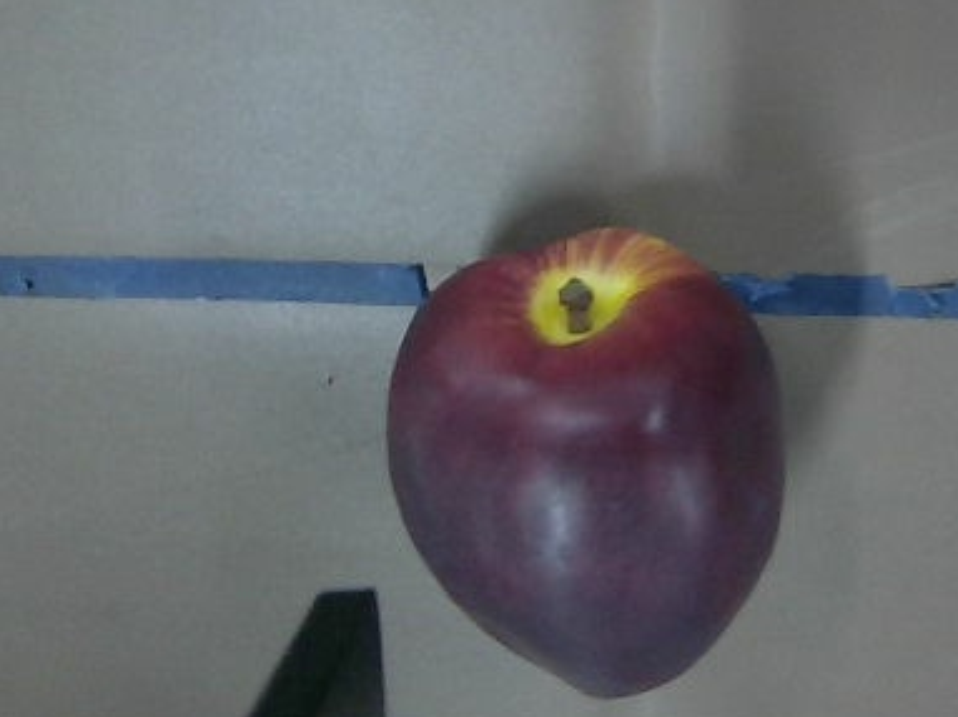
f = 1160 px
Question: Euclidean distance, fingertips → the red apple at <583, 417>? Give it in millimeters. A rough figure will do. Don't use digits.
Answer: forty-eight millimetres

